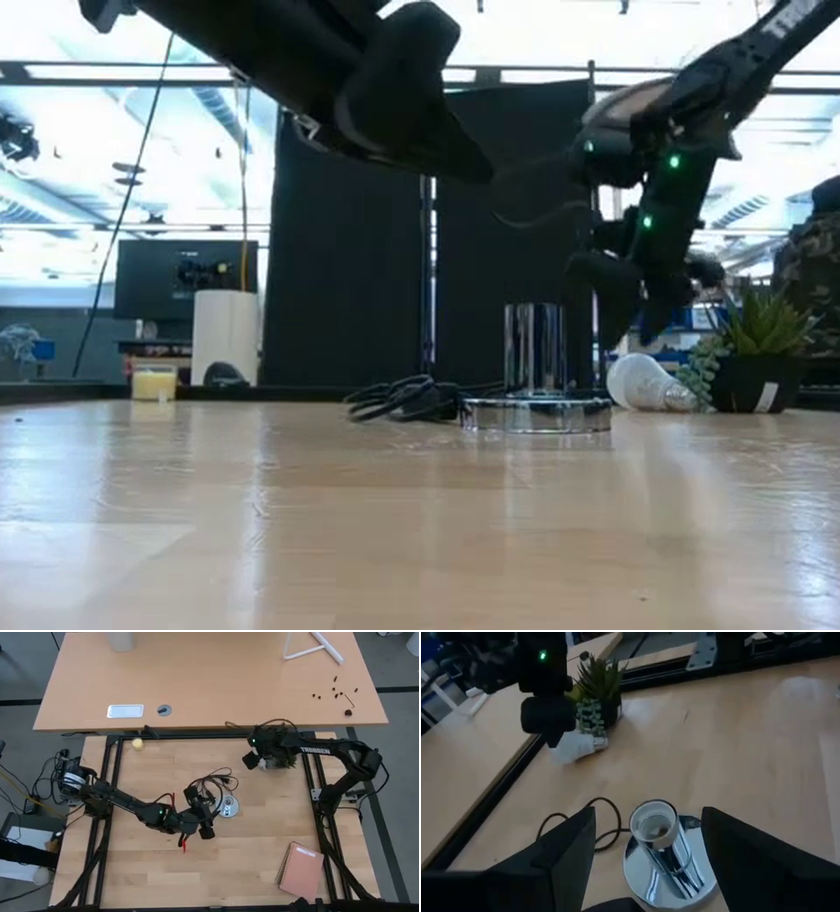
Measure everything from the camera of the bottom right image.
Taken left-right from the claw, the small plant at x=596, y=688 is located 6 cm to the left.
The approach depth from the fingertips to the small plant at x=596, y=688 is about 34 cm.
